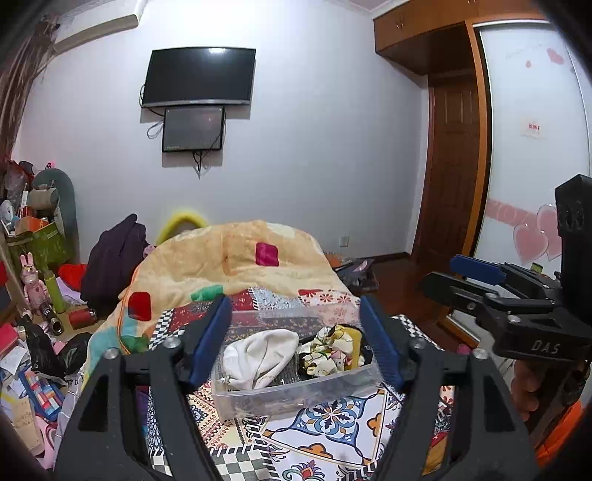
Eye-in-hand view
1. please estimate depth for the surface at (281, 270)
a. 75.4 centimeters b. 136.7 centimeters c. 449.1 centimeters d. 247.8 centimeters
a
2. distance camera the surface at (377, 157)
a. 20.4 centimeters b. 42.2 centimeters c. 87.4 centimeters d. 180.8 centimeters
d
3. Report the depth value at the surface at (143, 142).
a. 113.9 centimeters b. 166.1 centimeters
a
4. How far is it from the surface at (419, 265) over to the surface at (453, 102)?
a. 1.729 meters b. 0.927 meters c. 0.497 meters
a
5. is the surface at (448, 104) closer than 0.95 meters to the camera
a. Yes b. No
b
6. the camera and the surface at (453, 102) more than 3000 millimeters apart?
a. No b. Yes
a
